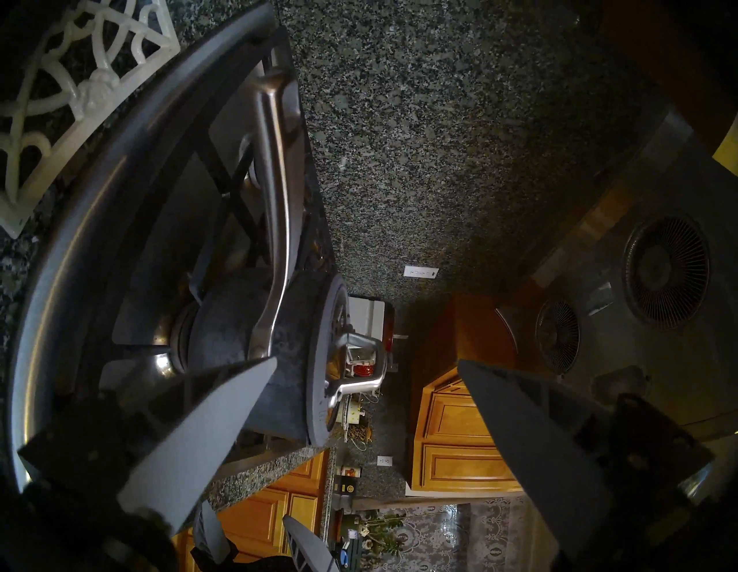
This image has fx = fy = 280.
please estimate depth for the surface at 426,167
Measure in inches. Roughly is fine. 22 in.
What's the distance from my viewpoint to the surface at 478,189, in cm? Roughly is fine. 60 cm.
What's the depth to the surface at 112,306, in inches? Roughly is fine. 5 in.
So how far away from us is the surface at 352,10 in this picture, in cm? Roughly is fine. 32 cm.
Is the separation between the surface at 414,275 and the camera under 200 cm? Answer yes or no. Yes.
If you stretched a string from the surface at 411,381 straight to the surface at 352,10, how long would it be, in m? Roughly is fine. 2.07 m.
